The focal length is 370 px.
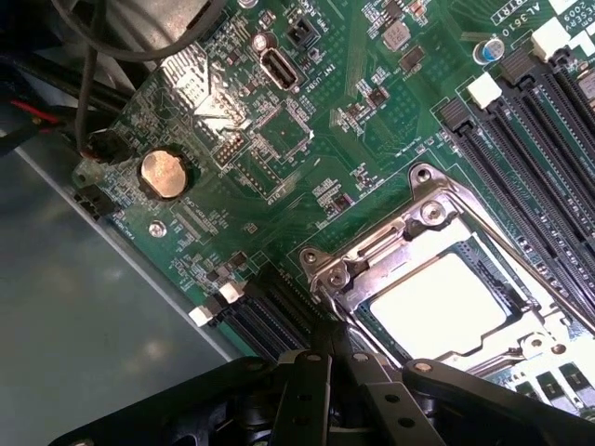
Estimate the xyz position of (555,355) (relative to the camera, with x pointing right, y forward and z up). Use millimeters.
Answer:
(108, 151, -53)

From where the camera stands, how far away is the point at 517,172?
0.414 feet

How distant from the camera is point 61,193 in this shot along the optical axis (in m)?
0.158

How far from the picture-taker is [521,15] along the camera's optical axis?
112 mm

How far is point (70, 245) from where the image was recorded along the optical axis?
0.498 ft

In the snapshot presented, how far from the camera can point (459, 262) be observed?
0.449ft

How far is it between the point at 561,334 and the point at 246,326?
13.2cm

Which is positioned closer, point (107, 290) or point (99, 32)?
point (99, 32)

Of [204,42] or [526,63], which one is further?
[204,42]

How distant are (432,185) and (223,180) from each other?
0.268 ft

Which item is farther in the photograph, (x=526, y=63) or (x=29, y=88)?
(x=29, y=88)

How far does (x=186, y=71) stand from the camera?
0.137 metres

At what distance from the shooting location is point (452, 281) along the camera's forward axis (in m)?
0.140

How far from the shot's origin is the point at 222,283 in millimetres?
169

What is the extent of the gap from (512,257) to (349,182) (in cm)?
6.8

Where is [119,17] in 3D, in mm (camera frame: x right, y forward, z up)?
(-72, 147, 86)

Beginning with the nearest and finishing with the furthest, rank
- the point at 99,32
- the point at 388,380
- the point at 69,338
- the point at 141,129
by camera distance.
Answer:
the point at 388,380 → the point at 99,32 → the point at 141,129 → the point at 69,338

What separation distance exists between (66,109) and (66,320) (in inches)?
3.76

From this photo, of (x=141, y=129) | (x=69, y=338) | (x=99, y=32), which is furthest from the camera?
(x=69, y=338)

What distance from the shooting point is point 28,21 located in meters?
0.148

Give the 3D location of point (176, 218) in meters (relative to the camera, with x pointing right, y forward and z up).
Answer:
(-0.053, 0.161, 0.004)

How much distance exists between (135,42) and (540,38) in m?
0.146

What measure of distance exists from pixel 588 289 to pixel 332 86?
121 mm
